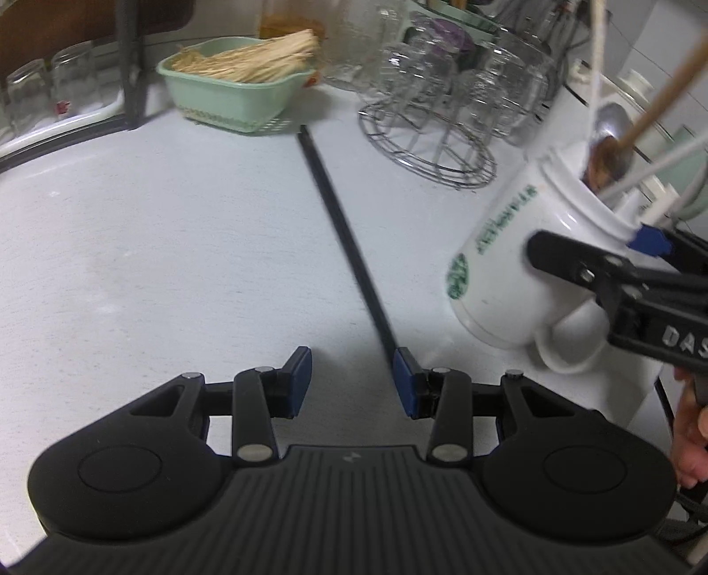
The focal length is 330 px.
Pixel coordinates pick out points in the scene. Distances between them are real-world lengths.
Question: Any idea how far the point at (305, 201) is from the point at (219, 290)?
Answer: 0.099 m.

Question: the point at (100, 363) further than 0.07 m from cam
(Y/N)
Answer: Y.

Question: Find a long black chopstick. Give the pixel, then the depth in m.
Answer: (341, 230), 0.241 m

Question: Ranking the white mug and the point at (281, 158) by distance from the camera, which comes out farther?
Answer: The point at (281, 158).

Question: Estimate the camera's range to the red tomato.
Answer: No red tomato visible.

